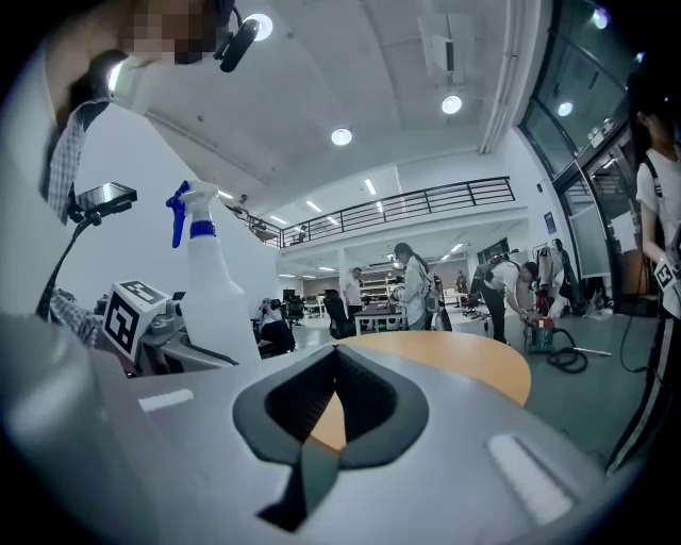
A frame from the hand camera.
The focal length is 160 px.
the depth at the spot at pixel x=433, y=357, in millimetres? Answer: 585 millimetres.
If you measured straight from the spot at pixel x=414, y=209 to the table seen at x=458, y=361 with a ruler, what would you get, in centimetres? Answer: 396.1 centimetres.
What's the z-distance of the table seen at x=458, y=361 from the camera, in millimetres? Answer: 498 millimetres.
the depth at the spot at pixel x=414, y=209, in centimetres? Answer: 370.4 centimetres.
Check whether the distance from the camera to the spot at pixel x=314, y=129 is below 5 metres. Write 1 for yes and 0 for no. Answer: 1
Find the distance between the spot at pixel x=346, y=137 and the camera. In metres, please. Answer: 2.934 metres.
